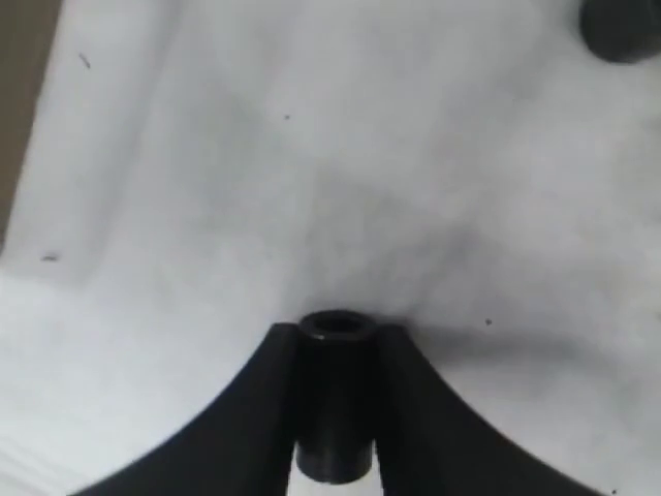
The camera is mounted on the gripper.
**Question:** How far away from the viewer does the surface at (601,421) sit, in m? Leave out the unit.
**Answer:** 0.115

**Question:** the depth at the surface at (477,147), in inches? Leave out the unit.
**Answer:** 4.3

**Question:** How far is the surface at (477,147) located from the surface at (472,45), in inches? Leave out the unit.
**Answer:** 0.8

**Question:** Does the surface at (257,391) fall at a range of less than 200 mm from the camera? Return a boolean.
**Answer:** True

